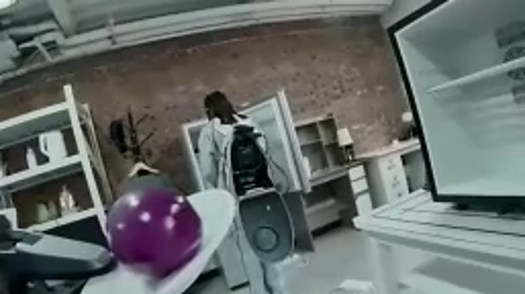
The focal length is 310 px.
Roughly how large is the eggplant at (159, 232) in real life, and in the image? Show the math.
Real size ~ 4.7 cm
Opposite edges: (110, 208), (196, 251)
Apparent size = sqrt((196 - 110)**2 + (251 - 208)**2) = 96 px
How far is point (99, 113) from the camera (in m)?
2.88
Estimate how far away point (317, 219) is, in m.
3.48
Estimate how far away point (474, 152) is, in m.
0.76
